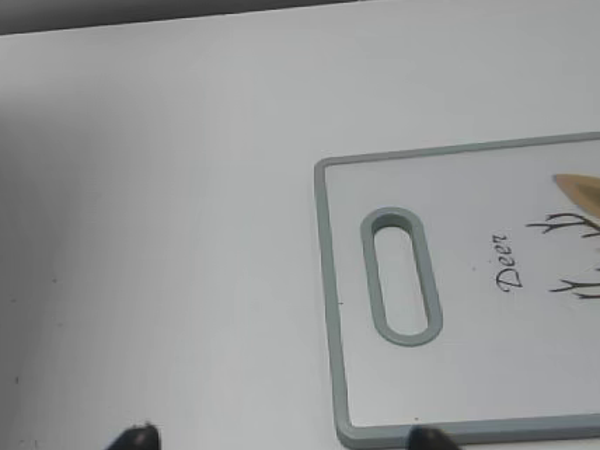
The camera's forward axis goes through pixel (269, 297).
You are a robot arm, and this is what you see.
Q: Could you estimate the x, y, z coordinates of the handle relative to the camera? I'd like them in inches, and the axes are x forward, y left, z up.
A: [17.8, -3.1, 2.0]
